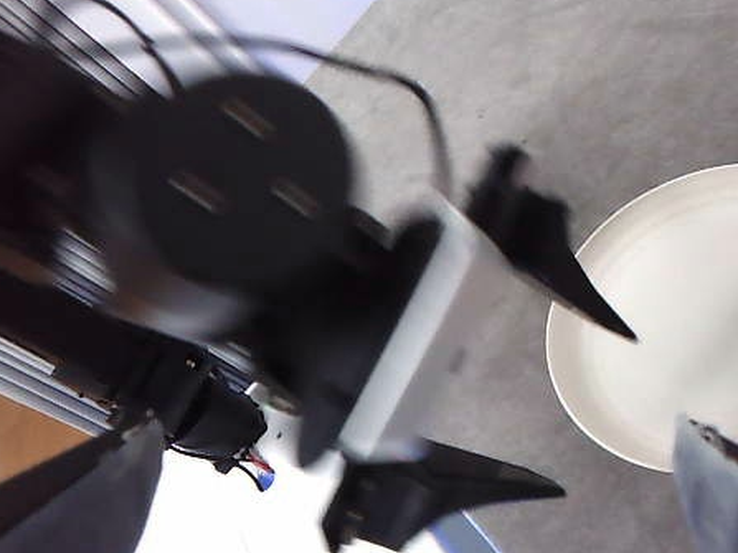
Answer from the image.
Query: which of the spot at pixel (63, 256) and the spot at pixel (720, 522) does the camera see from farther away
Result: the spot at pixel (63, 256)
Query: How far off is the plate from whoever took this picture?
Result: around 42.2 centimeters
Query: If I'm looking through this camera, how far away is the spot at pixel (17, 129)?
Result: around 22.7 centimeters
